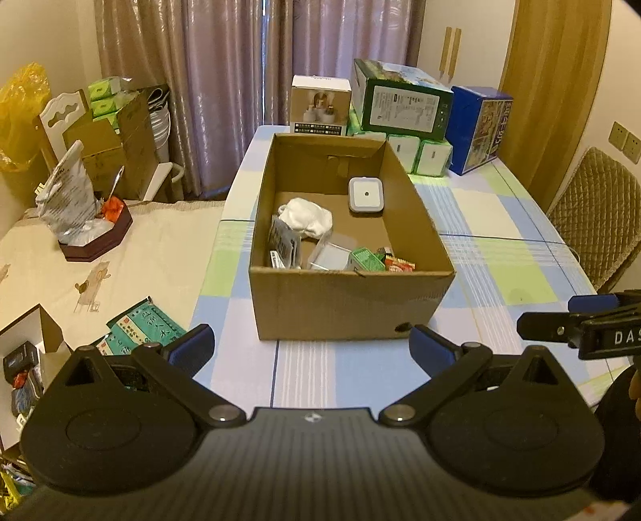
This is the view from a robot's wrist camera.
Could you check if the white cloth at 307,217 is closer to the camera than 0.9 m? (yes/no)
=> Yes
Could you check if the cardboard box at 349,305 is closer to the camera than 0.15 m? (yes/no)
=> No
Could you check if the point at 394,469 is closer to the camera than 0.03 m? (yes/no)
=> No
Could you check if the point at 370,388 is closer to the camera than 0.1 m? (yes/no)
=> No
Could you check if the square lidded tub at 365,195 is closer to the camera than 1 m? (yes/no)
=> Yes
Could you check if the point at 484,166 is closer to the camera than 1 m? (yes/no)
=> Yes
